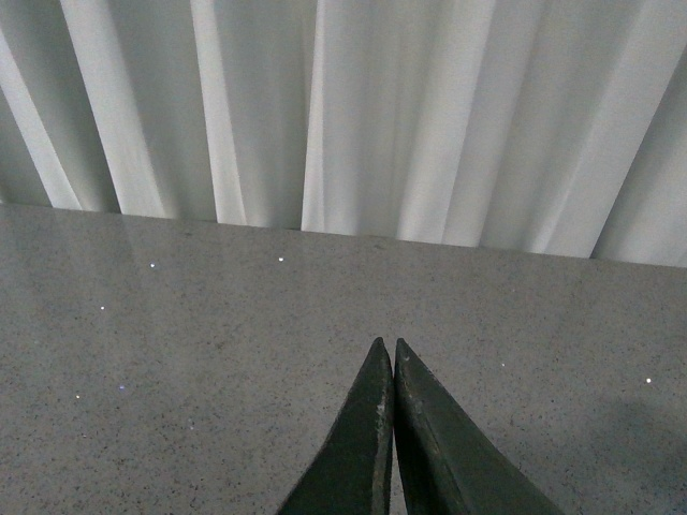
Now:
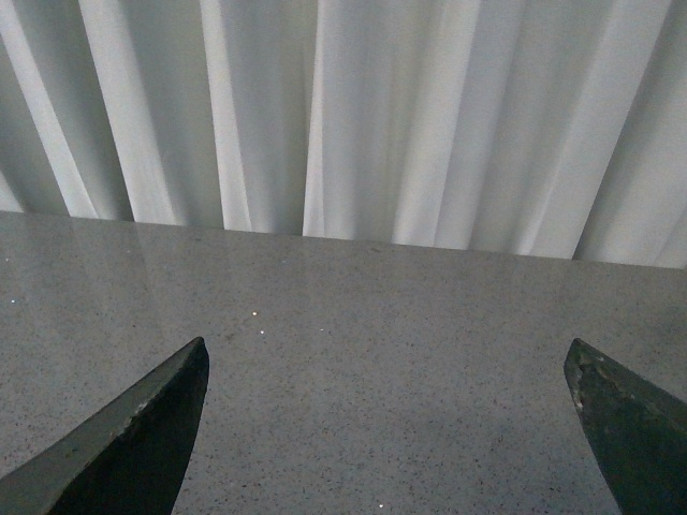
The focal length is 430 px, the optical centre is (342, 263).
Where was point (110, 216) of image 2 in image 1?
[94, 207]
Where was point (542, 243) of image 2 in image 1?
[559, 240]
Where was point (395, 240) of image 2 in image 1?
[400, 237]
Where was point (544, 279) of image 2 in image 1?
[560, 281]
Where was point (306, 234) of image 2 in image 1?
[305, 229]
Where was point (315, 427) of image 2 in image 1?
[312, 452]
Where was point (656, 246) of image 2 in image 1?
[681, 245]
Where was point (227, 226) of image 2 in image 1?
[220, 220]
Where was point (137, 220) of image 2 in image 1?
[124, 212]
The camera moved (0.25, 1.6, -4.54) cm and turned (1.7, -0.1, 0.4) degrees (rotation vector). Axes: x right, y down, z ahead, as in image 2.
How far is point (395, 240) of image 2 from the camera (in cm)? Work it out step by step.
In image 1: (400, 237)
Lens distortion: small
Without the rotation = (400, 237) rotated by (-1.7, 0.1, -0.4) degrees = (401, 249)
Disparity in y = 249 − 240 = 9 px, too small to triangulate
Depth by eye ≈ 71.1 cm
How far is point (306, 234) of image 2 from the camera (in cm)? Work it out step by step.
In image 1: (305, 229)
Lens distortion: small
Without the rotation = (305, 229) rotated by (-1.7, 0.1, -0.4) degrees = (306, 242)
Disparity in y = 242 − 234 = 8 px, too small to triangulate
Depth by eye ≈ 71.1 cm
